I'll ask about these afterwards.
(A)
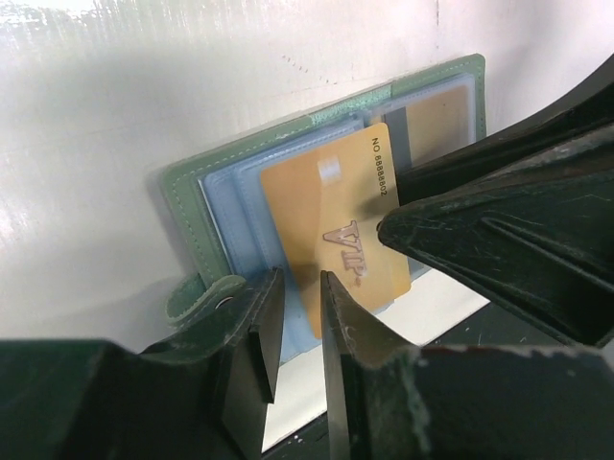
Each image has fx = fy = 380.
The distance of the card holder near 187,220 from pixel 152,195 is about 1.5 cm.
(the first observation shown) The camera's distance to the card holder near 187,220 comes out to 13.1 cm.
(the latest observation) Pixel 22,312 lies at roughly 11.2 cm from the camera.
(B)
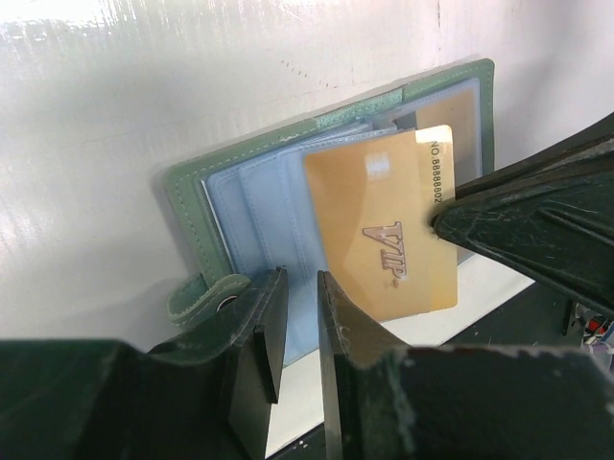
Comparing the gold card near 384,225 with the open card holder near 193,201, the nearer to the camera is the open card holder.
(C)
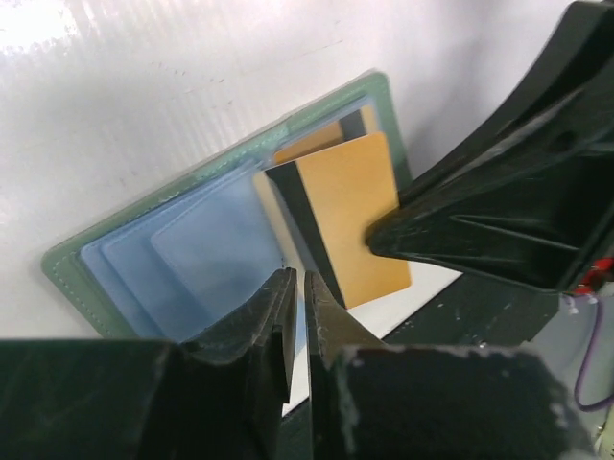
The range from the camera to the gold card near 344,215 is 16.8 cm.
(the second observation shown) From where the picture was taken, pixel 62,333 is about 12.1 cm away.
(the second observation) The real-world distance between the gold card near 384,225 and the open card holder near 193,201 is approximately 7.3 cm.
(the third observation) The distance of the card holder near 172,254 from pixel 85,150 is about 4.6 cm.
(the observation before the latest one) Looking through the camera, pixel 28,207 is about 10.6 cm away.
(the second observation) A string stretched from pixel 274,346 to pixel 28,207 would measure 8.2 cm.
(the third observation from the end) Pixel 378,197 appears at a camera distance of 16.1 cm.
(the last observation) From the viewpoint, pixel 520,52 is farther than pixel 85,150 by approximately 10.9 cm.
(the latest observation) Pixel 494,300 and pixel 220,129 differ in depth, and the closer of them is pixel 220,129.
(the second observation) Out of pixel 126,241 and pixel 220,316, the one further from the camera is pixel 126,241.
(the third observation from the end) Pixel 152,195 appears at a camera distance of 12.2 cm.
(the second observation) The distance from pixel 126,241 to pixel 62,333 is 3.6 cm.
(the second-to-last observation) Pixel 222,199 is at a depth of 13.0 cm.
